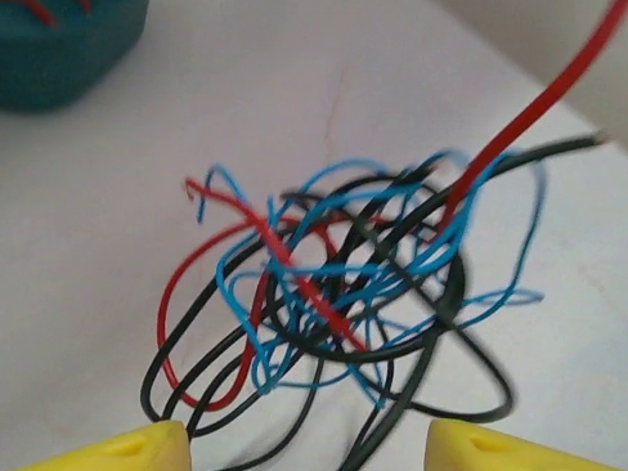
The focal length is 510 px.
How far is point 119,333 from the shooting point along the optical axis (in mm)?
234

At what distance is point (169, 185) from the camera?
293 millimetres

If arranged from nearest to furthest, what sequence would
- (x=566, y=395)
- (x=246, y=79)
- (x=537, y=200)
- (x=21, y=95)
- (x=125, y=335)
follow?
(x=125, y=335), (x=21, y=95), (x=566, y=395), (x=246, y=79), (x=537, y=200)

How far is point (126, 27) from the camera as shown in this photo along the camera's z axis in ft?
1.032

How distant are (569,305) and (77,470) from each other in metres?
0.348

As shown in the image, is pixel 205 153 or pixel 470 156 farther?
pixel 470 156

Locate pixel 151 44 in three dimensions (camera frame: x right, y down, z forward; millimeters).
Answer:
(-115, -135, 358)

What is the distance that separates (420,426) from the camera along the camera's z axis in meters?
0.259

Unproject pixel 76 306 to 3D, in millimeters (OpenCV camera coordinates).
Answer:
(-113, 34, 234)

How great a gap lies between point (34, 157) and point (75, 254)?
0.066 m

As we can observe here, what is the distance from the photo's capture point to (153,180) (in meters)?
0.291

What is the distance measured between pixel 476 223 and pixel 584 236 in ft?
0.332

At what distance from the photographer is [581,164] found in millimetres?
458

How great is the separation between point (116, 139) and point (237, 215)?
0.280 ft

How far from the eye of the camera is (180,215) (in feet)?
0.933

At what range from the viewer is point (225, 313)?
25.9cm

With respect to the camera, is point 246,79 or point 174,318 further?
point 246,79

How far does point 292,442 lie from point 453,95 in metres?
0.338

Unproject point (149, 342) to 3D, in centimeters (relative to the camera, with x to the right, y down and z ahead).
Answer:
(-7.8, 5.1, 23.7)

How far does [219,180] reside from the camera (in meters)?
0.308

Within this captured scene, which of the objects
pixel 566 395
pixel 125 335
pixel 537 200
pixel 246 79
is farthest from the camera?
pixel 537 200

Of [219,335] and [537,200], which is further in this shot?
[537,200]

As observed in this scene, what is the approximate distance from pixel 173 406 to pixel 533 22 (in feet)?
1.789
